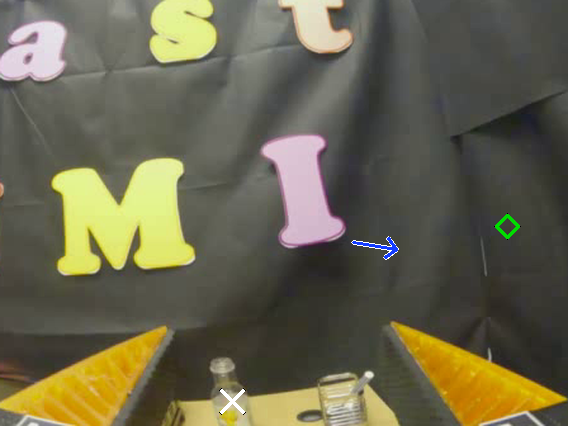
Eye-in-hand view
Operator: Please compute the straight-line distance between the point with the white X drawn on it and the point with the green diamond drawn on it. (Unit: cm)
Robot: 75.0 cm
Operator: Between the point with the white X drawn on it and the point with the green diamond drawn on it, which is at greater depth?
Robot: The point with the green diamond drawn on it
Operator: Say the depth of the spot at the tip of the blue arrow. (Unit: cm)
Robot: 102.4 cm
